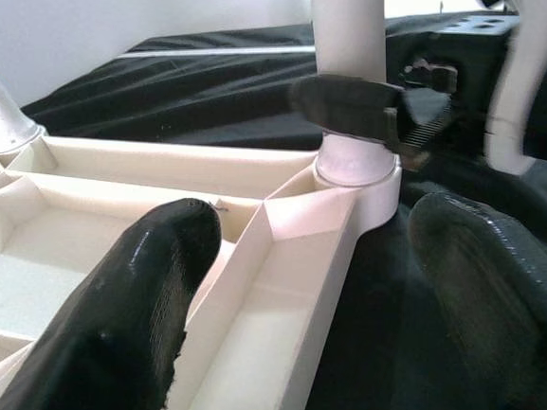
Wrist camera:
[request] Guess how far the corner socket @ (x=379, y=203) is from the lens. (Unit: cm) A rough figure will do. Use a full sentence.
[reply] The corner socket @ (x=379, y=203) is at a depth of 25 centimeters.
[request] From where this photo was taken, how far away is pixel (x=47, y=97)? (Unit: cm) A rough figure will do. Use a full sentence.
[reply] Pixel (x=47, y=97) sits 58 centimeters from the camera.
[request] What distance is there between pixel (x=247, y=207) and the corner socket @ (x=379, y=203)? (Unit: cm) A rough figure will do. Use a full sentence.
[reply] The real-world distance between pixel (x=247, y=207) and the corner socket @ (x=379, y=203) is approximately 9 centimeters.
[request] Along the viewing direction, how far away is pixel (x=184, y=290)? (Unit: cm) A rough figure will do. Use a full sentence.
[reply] The distance from the camera to pixel (x=184, y=290) is 8 centimeters.
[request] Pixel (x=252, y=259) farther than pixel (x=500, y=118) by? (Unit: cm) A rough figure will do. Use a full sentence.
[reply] From the camera, pixel (x=252, y=259) is more distant than pixel (x=500, y=118) by 7 centimeters.
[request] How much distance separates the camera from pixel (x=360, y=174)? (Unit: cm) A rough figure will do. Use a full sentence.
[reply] Measured from the camera, pixel (x=360, y=174) is 24 centimeters away.
